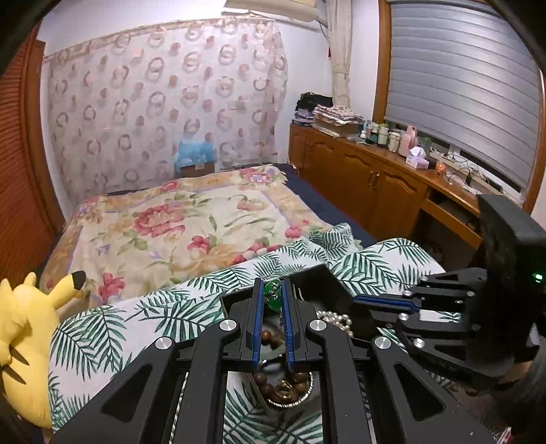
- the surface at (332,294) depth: 23.5 cm
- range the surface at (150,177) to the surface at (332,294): 195.0 cm
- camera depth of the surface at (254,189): 116.6 cm
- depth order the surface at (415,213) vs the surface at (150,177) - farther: the surface at (150,177)
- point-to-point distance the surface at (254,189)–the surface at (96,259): 88.9 cm
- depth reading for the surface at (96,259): 62.1 cm
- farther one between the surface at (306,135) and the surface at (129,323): the surface at (306,135)
